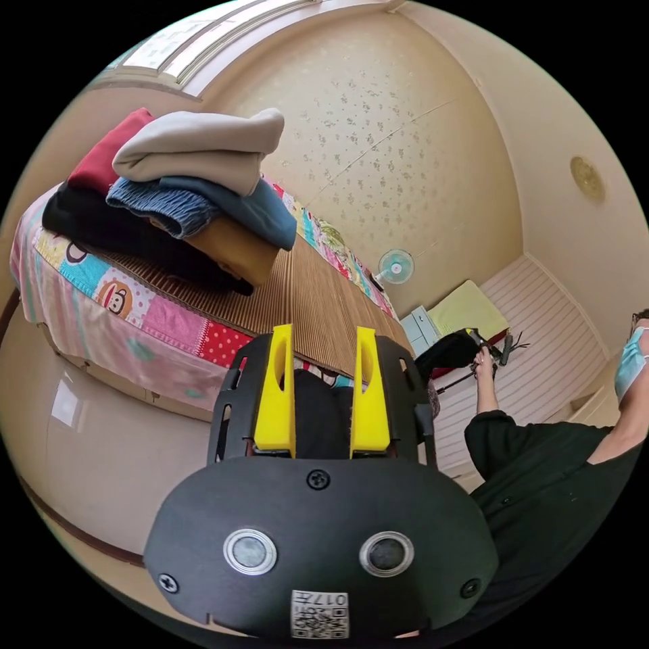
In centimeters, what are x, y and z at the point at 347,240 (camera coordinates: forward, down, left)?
(186.3, -95.4, -20.9)

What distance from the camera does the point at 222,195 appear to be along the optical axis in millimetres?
224

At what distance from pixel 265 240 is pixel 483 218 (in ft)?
9.18

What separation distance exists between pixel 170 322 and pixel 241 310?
172 millimetres

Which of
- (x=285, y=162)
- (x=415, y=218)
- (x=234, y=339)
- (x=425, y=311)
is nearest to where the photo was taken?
(x=234, y=339)

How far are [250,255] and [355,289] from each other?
3.330ft

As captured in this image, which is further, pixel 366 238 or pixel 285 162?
pixel 366 238

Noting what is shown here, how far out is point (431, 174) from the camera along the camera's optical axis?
134.8 cm

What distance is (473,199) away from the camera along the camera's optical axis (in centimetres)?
151.6

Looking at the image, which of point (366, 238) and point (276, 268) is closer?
point (276, 268)

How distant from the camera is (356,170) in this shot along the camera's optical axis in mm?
1339

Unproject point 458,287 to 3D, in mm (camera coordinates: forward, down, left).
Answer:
(2445, -661, -1980)

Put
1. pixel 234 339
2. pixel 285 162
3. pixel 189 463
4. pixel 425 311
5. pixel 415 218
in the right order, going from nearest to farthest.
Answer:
pixel 234 339 < pixel 189 463 < pixel 285 162 < pixel 415 218 < pixel 425 311

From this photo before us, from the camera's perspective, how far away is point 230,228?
0.931ft

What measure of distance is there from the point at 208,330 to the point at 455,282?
121.06 inches

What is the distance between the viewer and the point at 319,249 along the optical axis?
1.19 m

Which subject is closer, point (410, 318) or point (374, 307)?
point (374, 307)

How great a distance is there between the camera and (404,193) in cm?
151.7

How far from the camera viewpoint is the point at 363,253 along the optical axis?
199.6 cm

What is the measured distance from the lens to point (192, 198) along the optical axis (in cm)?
18.8

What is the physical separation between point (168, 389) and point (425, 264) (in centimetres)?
265.1

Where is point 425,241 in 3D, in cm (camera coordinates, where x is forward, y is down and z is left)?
(193.7, -105.9, -115.5)

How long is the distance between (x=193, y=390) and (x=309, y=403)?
33.1cm
